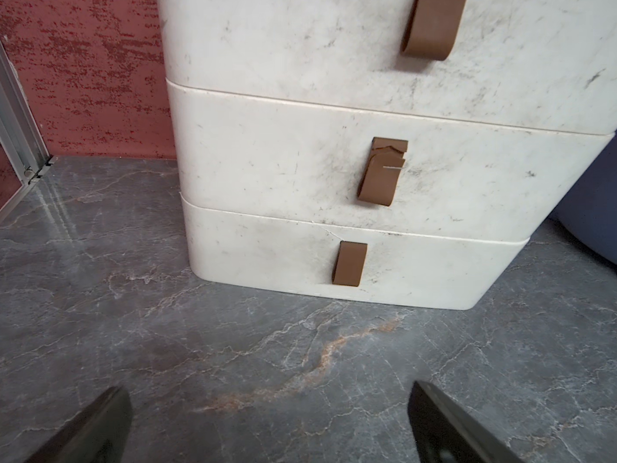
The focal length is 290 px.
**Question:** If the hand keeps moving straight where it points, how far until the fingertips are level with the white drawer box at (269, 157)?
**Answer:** Roughly 122 mm ahead of the tips.

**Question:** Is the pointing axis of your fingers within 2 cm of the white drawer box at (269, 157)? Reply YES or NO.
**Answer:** NO

